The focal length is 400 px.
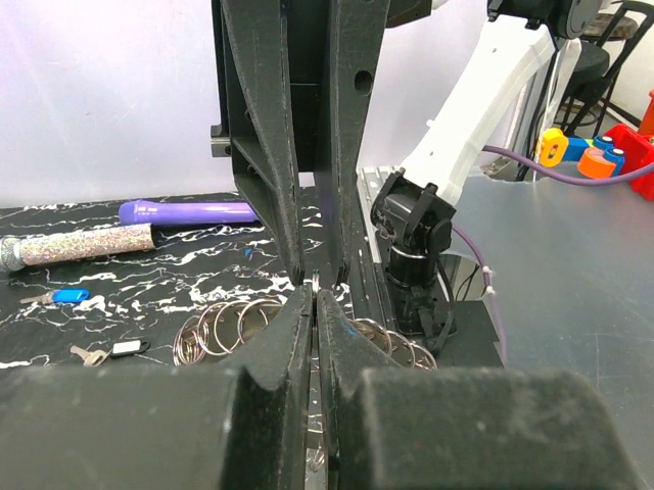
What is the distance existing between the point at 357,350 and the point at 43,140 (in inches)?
31.68

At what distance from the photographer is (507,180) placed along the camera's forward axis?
73.0 cm

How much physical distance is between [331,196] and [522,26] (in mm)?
351

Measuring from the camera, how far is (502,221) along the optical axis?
0.638 meters

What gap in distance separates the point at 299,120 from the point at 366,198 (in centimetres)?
52.5

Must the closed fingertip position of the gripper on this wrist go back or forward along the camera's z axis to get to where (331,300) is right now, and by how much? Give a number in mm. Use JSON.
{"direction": "back", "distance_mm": 20}

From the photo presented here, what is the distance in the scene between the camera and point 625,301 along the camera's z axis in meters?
0.502

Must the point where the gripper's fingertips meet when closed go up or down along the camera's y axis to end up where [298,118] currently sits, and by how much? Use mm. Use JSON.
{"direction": "up", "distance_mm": 80}

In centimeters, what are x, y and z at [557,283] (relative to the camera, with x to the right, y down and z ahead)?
(31.8, 4.7, 53.0)

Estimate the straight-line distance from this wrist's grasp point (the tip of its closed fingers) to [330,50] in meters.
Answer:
0.094

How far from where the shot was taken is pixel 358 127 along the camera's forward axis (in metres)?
0.160

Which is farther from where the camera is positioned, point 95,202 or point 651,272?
point 95,202

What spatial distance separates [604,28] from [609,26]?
1.88 inches

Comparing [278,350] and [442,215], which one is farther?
[442,215]

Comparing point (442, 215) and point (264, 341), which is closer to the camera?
point (264, 341)

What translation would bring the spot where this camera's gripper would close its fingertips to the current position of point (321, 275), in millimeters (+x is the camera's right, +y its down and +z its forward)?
(5, 19, 412)

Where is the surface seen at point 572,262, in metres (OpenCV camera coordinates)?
(0.357, 0.021, 0.559)

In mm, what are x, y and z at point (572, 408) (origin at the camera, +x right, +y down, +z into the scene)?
(20, 13, 32)

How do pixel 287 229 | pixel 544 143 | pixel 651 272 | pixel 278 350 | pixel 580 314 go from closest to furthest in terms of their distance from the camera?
pixel 278 350, pixel 287 229, pixel 580 314, pixel 651 272, pixel 544 143

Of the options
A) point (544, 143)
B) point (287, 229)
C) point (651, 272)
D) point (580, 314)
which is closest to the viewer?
point (287, 229)

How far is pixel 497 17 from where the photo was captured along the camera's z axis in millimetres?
406

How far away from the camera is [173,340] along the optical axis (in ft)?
1.590

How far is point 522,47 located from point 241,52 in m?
0.353

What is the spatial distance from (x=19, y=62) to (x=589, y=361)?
2.883ft

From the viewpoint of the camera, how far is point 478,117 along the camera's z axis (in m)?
0.408

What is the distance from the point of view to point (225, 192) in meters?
0.762

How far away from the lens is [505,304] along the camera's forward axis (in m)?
0.507
